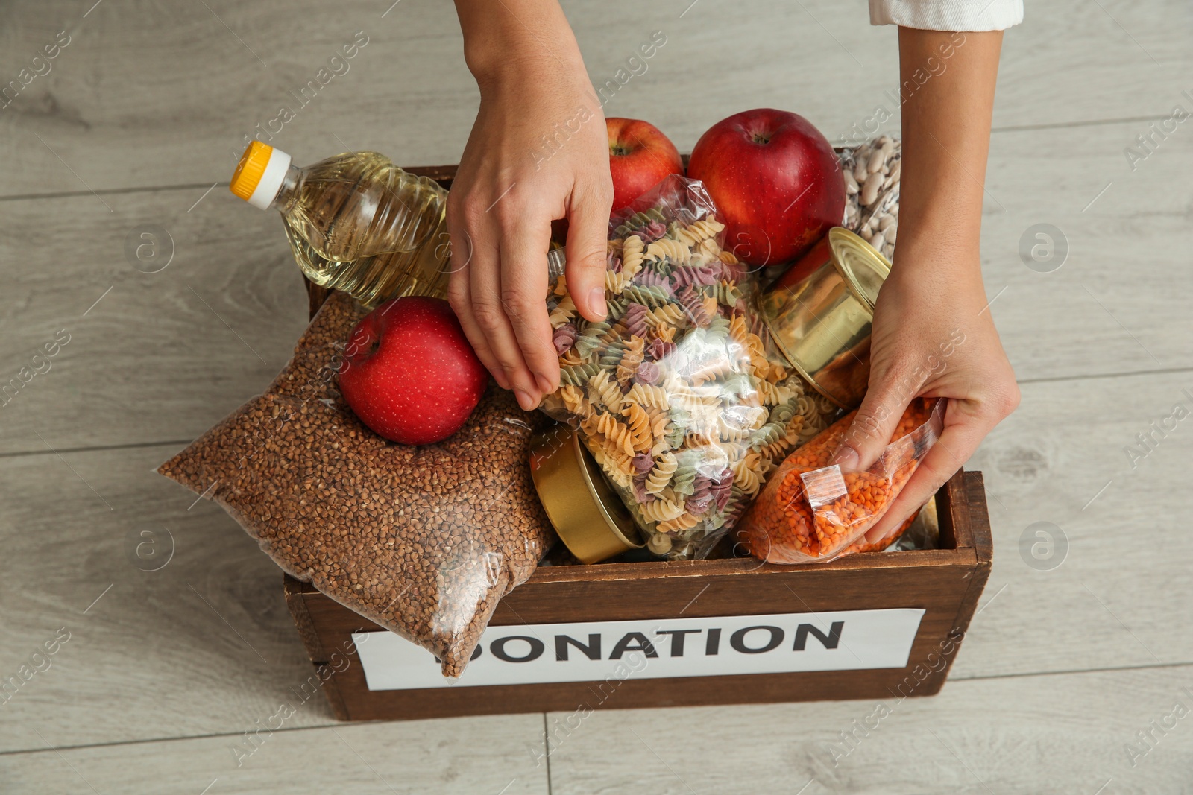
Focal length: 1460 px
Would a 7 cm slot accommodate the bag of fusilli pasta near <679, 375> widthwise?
Nope.
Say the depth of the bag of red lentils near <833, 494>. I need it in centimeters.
69.6 cm.
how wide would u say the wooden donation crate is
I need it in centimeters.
35.7 cm.
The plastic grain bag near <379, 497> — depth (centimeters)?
71.2 cm.
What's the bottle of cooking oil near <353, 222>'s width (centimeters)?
7.5 cm.
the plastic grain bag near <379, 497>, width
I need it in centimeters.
16.7 cm.
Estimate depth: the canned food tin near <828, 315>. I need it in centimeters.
73.3 cm.
